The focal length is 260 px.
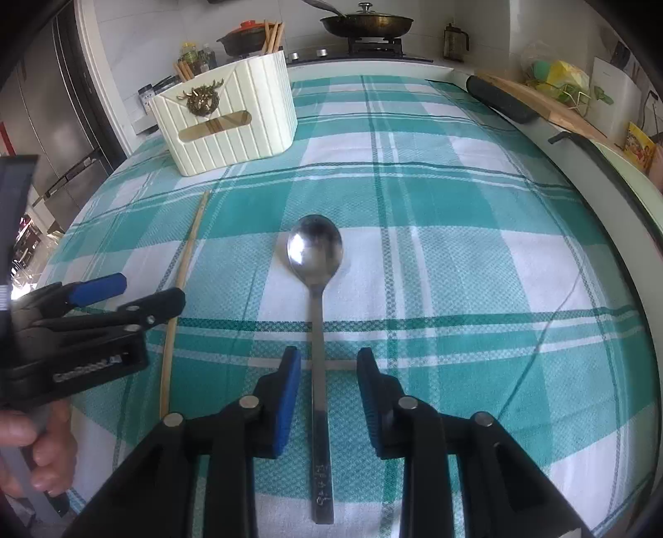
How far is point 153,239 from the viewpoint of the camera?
214mm

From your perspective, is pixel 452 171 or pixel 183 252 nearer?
pixel 183 252

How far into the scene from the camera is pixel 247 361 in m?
0.14

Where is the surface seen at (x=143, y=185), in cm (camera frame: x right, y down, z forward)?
(-29.5, -16.2, 30.5)

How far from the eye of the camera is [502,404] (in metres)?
0.10

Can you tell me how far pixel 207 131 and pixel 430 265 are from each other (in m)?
0.27

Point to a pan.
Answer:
[367,22]

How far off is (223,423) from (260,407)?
1.4 centimetres

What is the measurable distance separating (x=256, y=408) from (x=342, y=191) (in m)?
0.19

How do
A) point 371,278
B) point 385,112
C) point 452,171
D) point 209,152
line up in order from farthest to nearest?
point 385,112
point 209,152
point 452,171
point 371,278

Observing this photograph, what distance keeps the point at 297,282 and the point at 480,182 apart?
0.667 feet

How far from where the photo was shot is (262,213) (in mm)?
208

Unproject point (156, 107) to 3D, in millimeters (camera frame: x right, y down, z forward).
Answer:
(-197, -206, 187)

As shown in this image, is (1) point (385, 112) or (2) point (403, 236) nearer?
(2) point (403, 236)

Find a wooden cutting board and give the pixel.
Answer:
[538,99]

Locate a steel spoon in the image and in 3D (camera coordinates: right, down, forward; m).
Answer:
(316, 257), at (-0.007, -0.018, 0.161)

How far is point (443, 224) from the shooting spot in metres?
0.18

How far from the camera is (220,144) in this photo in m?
0.25

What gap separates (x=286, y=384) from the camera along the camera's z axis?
0.09 meters

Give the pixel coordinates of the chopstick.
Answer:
[182, 282]

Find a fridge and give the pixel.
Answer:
(49, 123)

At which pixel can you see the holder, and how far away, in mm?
[228, 120], 223 mm

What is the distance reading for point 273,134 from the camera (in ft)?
0.81
